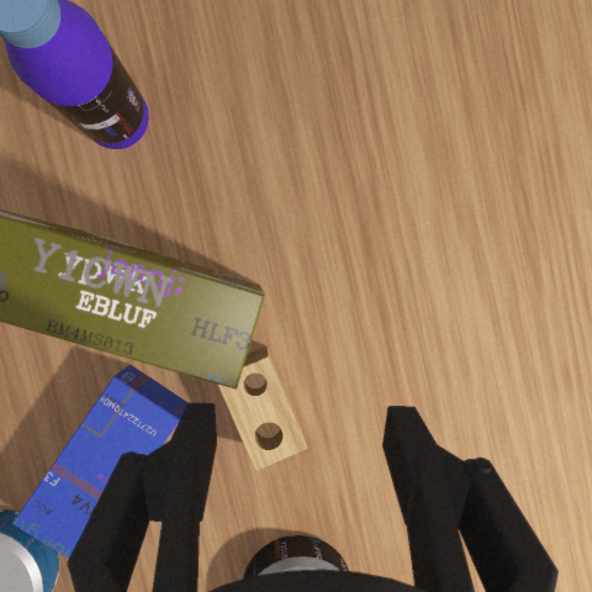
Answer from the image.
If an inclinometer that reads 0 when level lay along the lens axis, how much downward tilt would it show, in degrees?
84°
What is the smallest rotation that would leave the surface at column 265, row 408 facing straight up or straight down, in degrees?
0°
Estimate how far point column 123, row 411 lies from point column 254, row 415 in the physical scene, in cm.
8.6 cm
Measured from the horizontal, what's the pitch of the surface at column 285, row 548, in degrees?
90°
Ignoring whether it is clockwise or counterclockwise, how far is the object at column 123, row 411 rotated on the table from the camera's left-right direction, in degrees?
55°
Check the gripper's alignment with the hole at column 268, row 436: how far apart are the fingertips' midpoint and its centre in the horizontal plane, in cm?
5.4 cm
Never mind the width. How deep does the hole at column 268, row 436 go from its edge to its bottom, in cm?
2.3 cm
